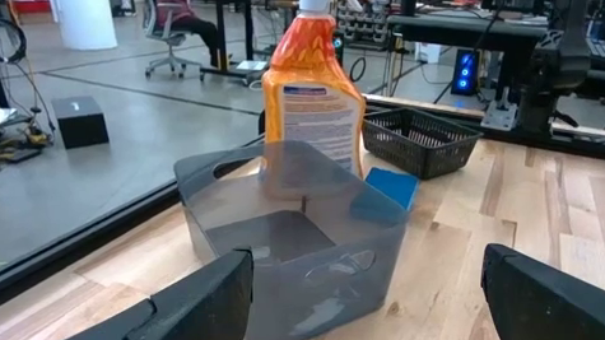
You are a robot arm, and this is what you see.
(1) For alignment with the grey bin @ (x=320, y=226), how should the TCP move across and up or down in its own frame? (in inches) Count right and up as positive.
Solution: [-1.0, -5.1]
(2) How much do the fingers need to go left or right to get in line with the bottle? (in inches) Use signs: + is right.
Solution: -1.3
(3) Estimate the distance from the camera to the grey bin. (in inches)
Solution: 17.2
